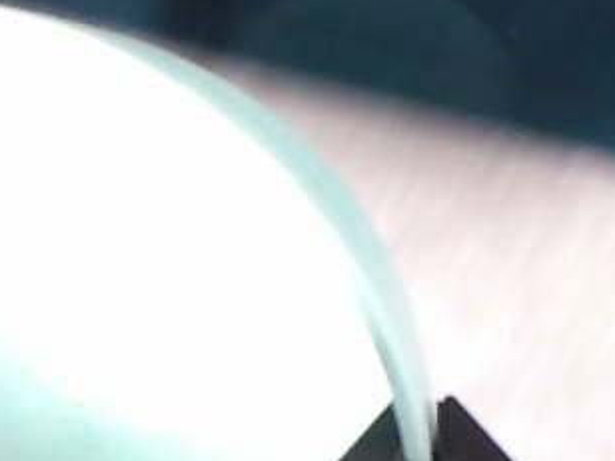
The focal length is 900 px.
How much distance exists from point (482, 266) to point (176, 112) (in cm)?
11.0

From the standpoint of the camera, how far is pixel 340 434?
15.9 centimetres

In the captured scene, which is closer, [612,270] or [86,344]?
[86,344]

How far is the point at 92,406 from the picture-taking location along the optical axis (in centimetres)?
17.8

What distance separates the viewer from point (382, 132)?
22.4 cm

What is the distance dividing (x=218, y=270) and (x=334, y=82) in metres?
0.073

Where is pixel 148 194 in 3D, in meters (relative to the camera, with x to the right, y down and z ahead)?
(-0.027, -0.006, 0.160)

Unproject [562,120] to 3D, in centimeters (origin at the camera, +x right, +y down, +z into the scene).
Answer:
(6.0, -2.6, 20.9)

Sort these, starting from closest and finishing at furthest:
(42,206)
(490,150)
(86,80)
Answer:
1. (86,80)
2. (42,206)
3. (490,150)

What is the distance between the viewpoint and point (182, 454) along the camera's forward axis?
0.569 feet

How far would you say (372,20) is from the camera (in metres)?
0.213

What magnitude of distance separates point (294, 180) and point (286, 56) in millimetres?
71

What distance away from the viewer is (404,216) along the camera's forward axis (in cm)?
23.0

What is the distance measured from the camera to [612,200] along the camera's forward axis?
8.47 inches

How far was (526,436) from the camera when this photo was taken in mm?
240

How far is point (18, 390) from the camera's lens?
0.177m

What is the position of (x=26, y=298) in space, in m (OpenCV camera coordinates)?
(-0.051, 0.012, 0.173)

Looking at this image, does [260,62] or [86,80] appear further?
[260,62]

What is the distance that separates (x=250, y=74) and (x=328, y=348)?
8.9 cm

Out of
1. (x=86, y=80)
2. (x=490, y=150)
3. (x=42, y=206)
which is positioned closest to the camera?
(x=86, y=80)

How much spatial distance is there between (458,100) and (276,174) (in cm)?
7.7

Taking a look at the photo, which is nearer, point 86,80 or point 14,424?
point 86,80

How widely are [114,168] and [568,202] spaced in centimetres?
11.5
